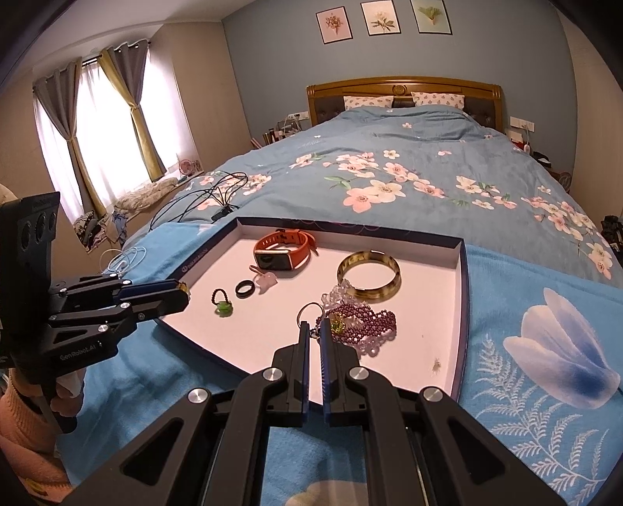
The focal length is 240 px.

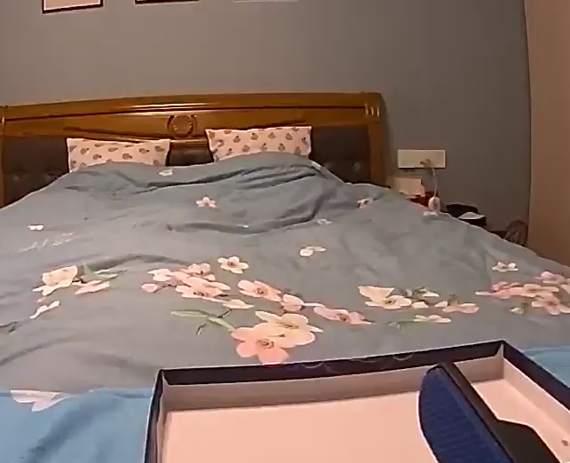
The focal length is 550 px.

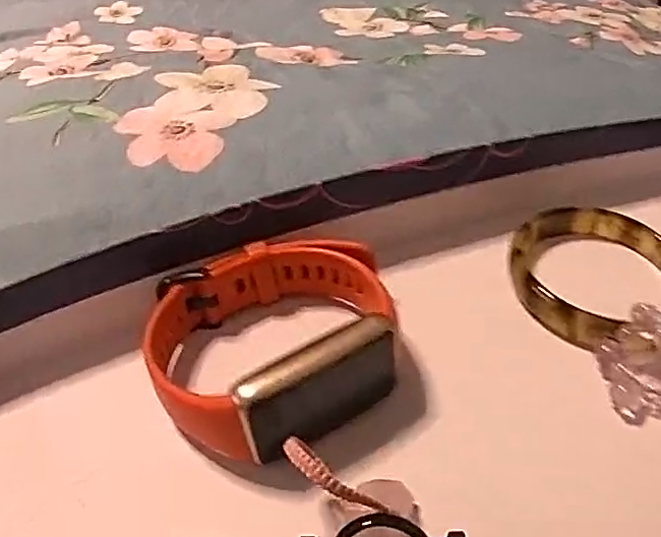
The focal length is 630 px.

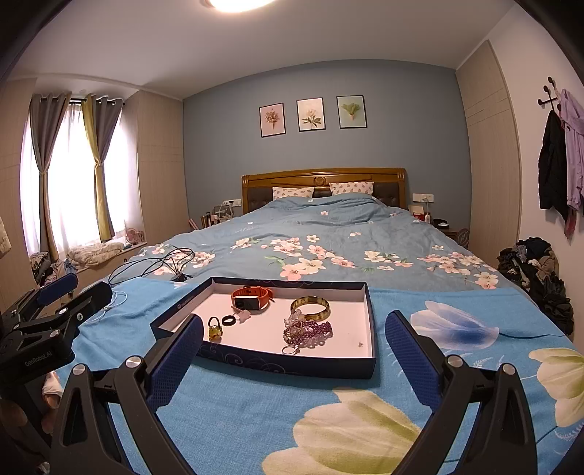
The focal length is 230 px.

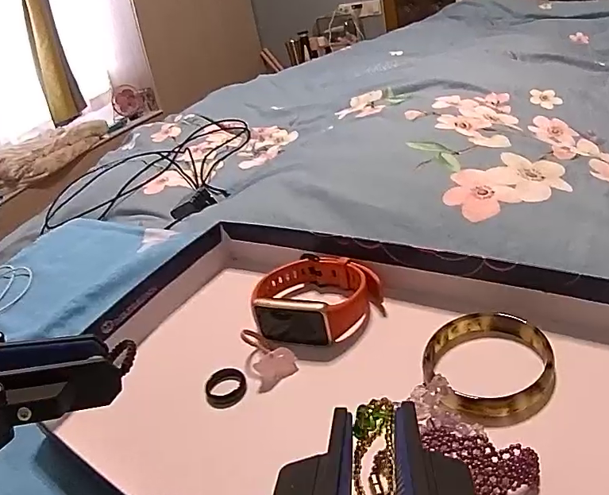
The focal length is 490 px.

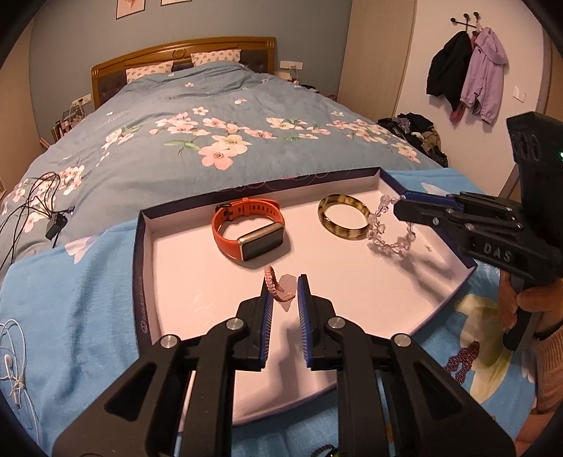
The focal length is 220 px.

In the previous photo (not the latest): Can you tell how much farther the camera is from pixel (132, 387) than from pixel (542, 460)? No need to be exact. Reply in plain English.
Close to 0.10 meters.
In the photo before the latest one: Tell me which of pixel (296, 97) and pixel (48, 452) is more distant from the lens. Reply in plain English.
Farther: pixel (296, 97)
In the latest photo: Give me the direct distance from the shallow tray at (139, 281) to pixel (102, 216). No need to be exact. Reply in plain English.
Looks like 0.26 meters.
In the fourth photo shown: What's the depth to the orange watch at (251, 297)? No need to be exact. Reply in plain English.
I'd estimate 0.35 meters.
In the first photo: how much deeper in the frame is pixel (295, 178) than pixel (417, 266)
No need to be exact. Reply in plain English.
Just about 0.38 meters.
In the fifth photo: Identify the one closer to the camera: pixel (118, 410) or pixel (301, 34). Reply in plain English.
Looks like pixel (118, 410).
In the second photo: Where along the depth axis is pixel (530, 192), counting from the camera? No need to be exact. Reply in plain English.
Pixel (530, 192) sits about 2.70 meters away.
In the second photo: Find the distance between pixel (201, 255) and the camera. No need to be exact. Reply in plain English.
I'd say 1.07 meters.
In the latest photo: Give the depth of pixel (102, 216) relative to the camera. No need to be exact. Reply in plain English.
It's roughly 0.28 meters from the lens.
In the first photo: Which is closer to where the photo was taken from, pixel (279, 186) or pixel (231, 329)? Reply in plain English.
Pixel (231, 329) is closer.
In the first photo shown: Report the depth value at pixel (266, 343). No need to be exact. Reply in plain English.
It's about 0.20 meters away.
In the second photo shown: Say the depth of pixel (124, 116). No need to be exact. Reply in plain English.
Maybe 2.28 meters.
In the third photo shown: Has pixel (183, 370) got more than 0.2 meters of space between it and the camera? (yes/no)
No
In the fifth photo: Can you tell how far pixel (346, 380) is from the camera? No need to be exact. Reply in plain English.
The depth is 0.23 meters.
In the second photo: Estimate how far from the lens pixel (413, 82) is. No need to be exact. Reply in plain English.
The depth is 2.52 meters.
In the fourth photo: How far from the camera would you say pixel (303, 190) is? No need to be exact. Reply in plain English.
Maybe 2.19 meters.
